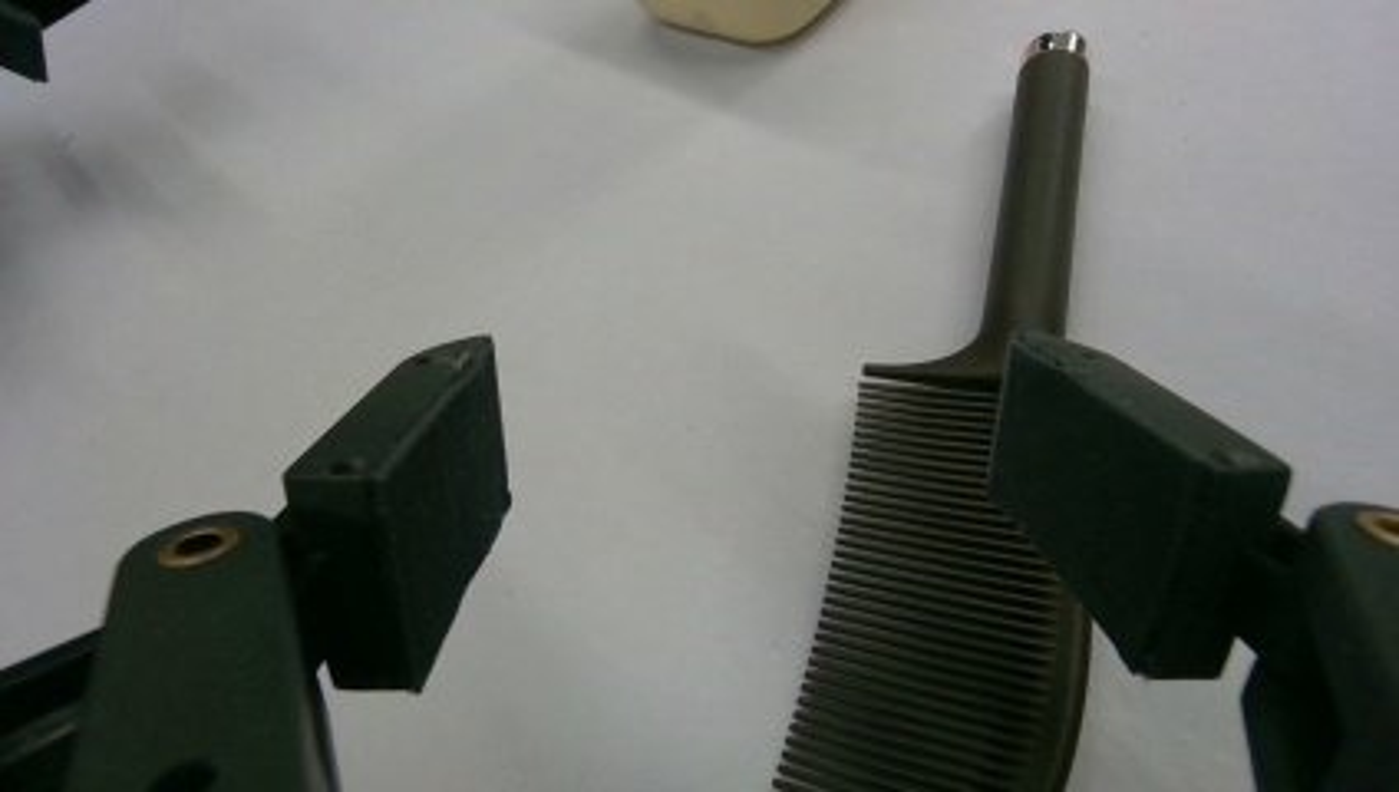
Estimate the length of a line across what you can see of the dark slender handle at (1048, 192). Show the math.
Real span ≈ 1.7 cm
Opposite edges: (1005, 186), (1073, 196)
Apparent span = sqrt((1073 - 1005)^2 + (196 - 186)^2) = 69 px
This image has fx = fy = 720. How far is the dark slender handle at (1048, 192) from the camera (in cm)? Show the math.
Distance from the camera = focal length * real span / apparent span = 720 * 1.7 / 69 = 17.7 cm
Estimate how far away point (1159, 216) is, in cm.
18.8
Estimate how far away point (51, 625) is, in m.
0.203
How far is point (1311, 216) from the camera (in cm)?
17.8
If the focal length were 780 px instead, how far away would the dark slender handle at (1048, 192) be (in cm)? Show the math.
Distance from the camera = focal length * real span / apparent span = 780 * 1.7 / 69 = 19.2 cm
